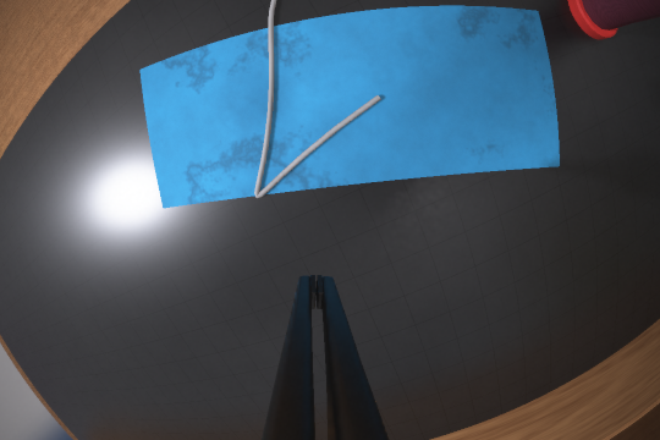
| fingertips → the surface at column 251, row 185 (centimeters) | 25.2 |
| gripper line to the surface at column 265, row 83, vertical (wrist cam) (centimeters; use signs: + is up) | 9.0 |
| the surface at column 265, row 83 approach depth from the fingertips (centimeters) | 25.8 |
| the surface at column 182, row 104 along-axis distance ahead of gripper (centimeters) | 27.4 |
| the surface at column 265, row 83 left or right of hand | left |
| wrist image vertical delta from the gripper's centerline to the surface at column 182, row 104 (centimeters; use signs: + is up) | 6.8 |
